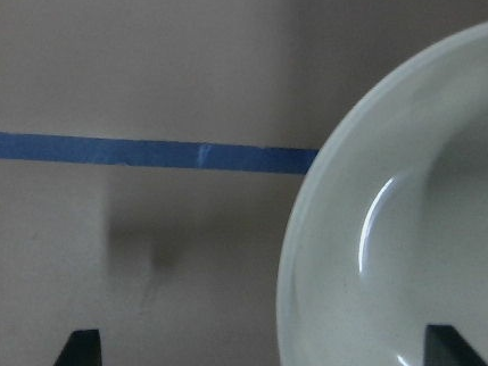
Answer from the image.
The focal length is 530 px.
In gripper coordinates, the vertical delta from the gripper's pointing axis to the bowl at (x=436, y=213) is 3.0 cm up.
Along the tool axis, the bowl sits beyond the tool tip by 3.8 cm.
The left-right offset of the bowl with respect to the end effector is 6.7 cm to the right.
